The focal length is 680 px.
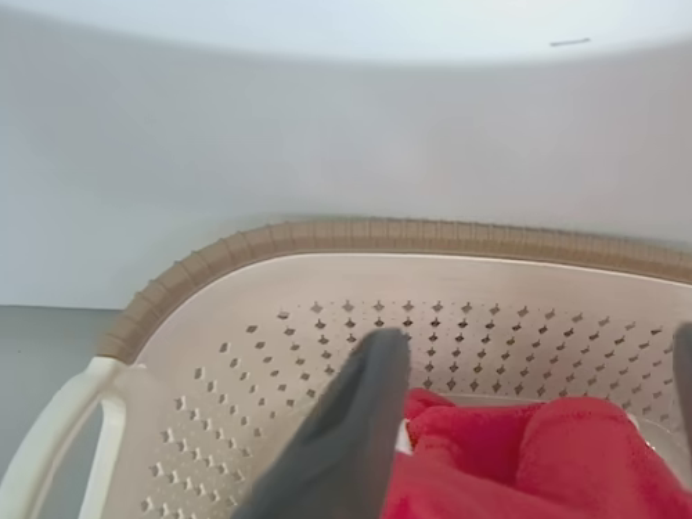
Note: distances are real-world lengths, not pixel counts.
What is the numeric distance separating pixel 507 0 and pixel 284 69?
0.07 meters

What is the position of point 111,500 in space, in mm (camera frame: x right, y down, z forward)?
(-74, 79, 244)

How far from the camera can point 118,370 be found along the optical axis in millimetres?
247

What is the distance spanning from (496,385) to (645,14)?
0.21m

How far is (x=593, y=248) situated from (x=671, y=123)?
0.255ft

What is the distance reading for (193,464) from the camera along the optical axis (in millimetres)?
283

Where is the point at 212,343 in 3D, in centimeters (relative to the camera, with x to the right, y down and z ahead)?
(-4.8, 3.2, 27.7)

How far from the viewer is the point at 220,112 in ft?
0.80

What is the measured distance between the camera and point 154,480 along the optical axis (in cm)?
26.2

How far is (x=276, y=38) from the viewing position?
20.5cm

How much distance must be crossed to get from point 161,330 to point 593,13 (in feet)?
0.57

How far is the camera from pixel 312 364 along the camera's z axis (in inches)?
12.85

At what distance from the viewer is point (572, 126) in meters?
0.20

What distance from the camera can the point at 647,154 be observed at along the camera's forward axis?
20.7cm

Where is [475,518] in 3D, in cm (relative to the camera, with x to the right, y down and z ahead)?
(3.5, 7.3, 18.5)

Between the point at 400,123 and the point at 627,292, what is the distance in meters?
0.12

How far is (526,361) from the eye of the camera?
318 mm
